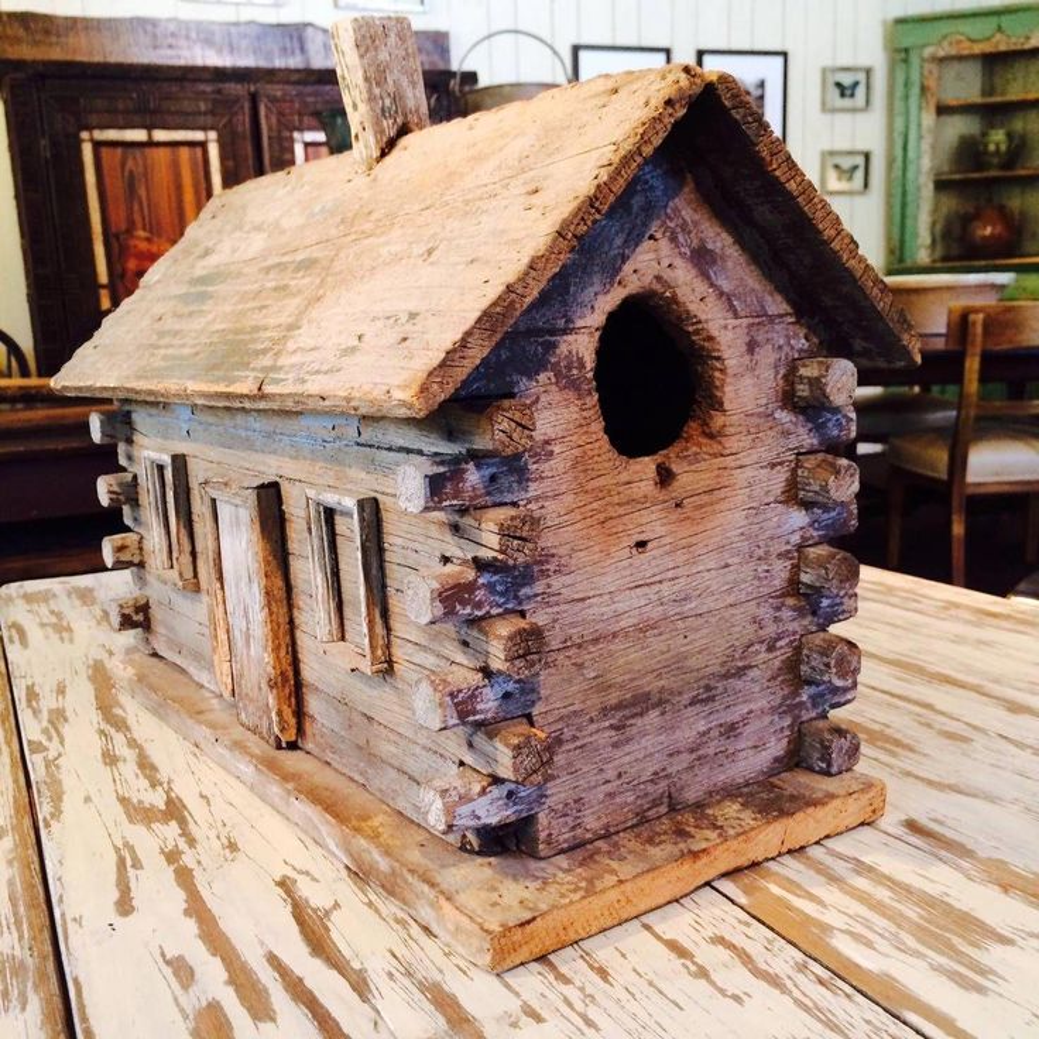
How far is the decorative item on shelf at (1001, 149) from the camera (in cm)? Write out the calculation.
Edges: (974, 148), (1022, 148)
True span: about 29.5 cm
Span in the image = 1022 - 974 = 48 px
Focal length: about 1050 px
Distance from the camera = focal length * true span / span in the image = 1050 * 29.5 / 48 = 645.3 cm
